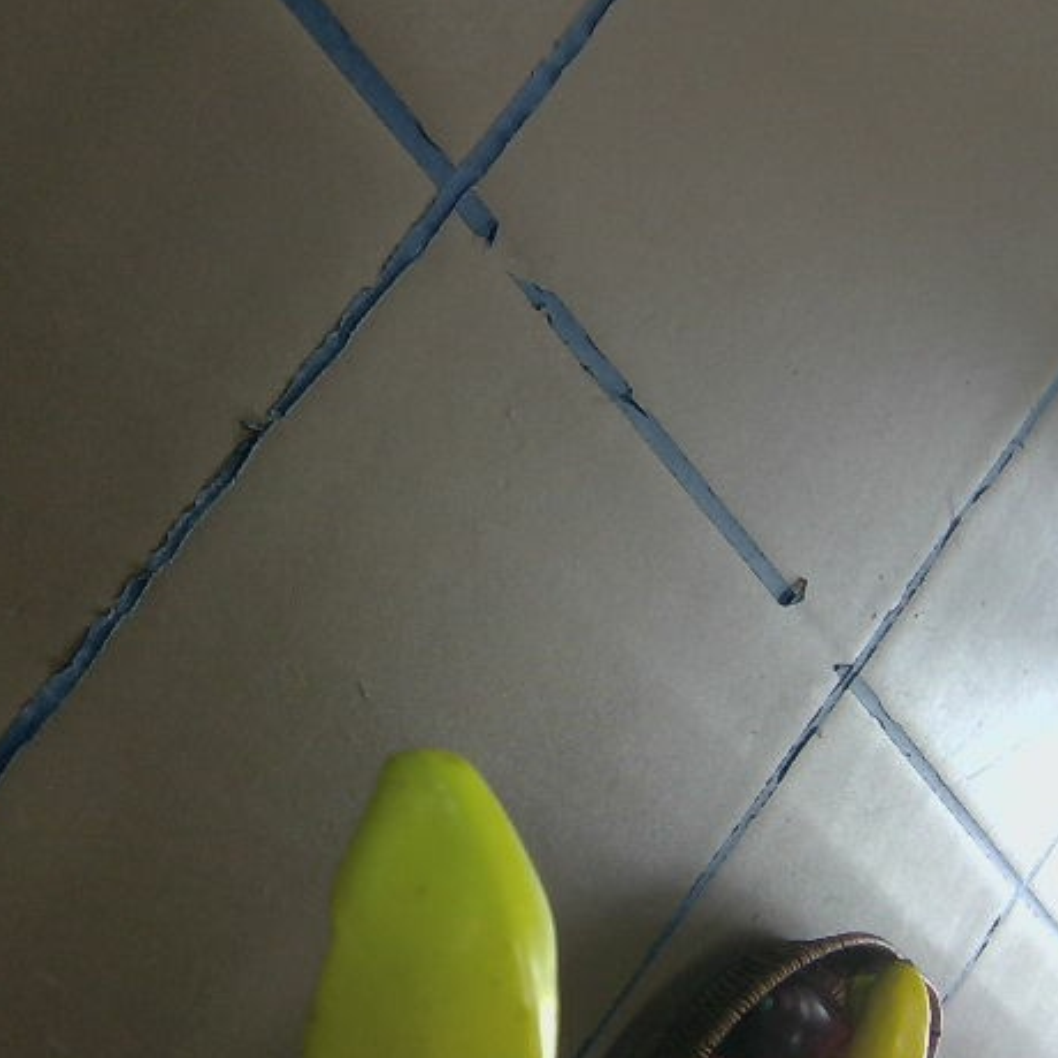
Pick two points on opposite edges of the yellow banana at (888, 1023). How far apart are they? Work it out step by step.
Physical size ≈ 4.0 cm
Edges: (858, 1021), (927, 1026)
Apparent size = sqrt((927 - 858)^2 + (1026 - 1021)^2) = 69 px
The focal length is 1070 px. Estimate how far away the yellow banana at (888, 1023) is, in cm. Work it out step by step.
Distance = focal length * physical size / apparent size = 1070 * 4.0 / 69 = 62.0 cm
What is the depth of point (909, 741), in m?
0.686
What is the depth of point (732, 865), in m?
0.620
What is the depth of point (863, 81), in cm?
47.2
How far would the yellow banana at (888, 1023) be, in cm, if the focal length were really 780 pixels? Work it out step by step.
Distance = focal length * physical size / apparent size = 780 * 4.0 / 69 = 45.2 cm
